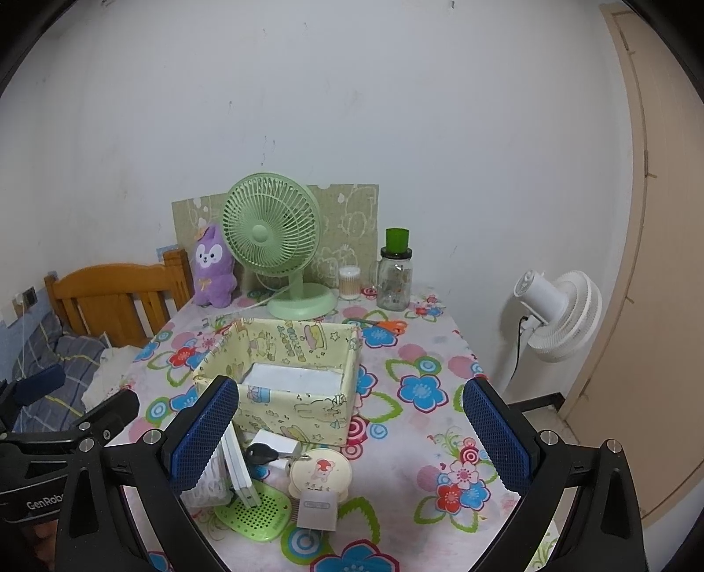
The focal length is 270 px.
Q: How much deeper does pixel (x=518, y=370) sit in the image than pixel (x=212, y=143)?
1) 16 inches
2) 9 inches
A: 1
